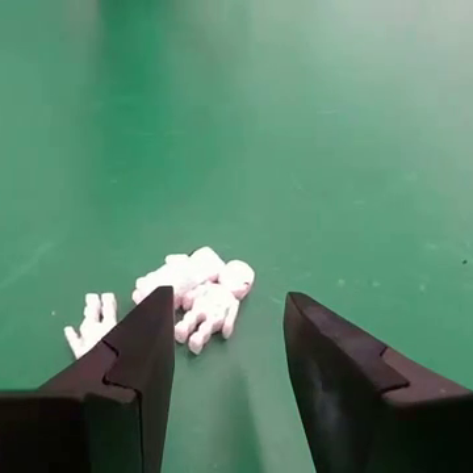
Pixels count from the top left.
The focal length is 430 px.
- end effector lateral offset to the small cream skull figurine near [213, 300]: left 0.002 m
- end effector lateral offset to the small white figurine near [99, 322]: left 0.039 m
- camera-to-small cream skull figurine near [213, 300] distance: 0.145 m
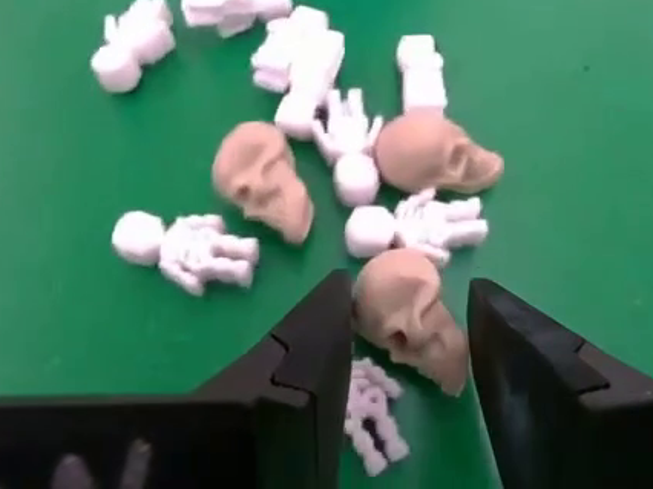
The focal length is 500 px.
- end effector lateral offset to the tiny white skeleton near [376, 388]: left 0.007 m
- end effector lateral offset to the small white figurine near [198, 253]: left 0.049 m
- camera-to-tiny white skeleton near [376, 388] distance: 0.109 m
